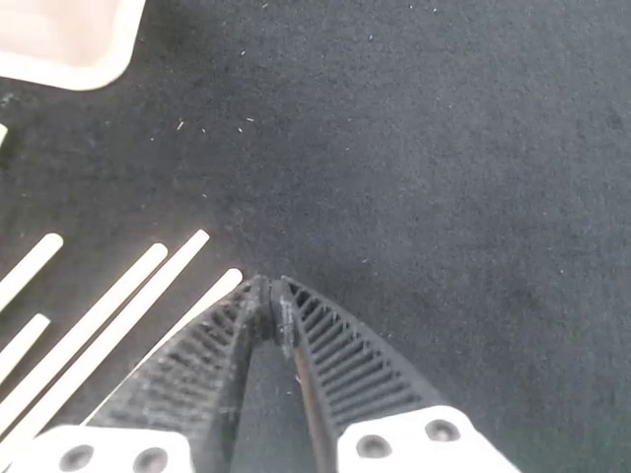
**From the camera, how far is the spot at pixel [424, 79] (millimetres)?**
190 mm

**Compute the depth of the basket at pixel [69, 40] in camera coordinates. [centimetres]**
15.2 cm

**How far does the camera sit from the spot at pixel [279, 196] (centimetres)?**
16.6 cm

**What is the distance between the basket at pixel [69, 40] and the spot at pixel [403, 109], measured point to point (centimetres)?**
12.5 cm

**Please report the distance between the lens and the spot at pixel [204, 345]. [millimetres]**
104 mm

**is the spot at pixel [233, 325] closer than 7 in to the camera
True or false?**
True

